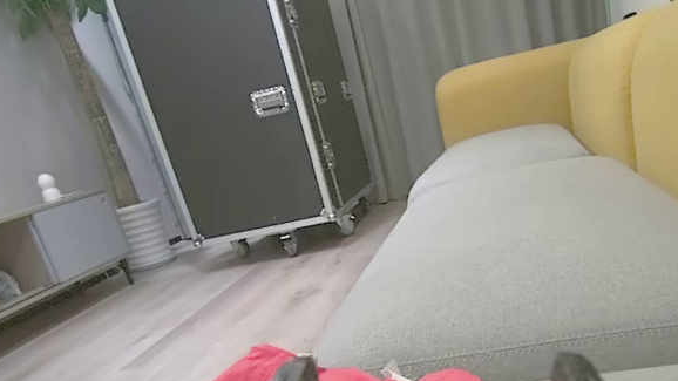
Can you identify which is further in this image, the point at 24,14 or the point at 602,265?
the point at 24,14

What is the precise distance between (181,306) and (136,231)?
42.10 inches

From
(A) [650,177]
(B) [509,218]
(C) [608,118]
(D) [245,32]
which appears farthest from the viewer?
(D) [245,32]

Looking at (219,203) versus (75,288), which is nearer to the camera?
(219,203)

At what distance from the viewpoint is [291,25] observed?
274.2 cm

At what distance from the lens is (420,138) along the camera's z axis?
3.70 metres

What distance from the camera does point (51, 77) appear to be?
11.554 feet

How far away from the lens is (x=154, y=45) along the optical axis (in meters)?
2.83

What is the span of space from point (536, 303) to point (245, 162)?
7.592 feet

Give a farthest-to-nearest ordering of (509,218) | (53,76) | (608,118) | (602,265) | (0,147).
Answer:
(53,76), (0,147), (608,118), (509,218), (602,265)

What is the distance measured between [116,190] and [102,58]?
0.86 m

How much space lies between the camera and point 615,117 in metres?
1.59

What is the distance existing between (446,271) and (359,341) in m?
0.17

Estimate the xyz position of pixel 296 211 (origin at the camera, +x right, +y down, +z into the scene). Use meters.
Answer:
(-0.195, 0.105, 2.794)

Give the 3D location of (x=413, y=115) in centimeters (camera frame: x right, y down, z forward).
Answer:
(45.8, -44.5, 369.3)

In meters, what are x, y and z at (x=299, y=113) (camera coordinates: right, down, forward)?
(-0.161, -0.320, 2.714)

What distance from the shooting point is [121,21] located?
2848mm

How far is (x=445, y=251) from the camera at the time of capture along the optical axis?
0.84 metres

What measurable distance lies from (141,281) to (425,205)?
7.247 feet

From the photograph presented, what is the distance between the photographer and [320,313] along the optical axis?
1878 mm

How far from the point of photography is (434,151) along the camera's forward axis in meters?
3.69

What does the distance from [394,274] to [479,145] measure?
156.7 centimetres
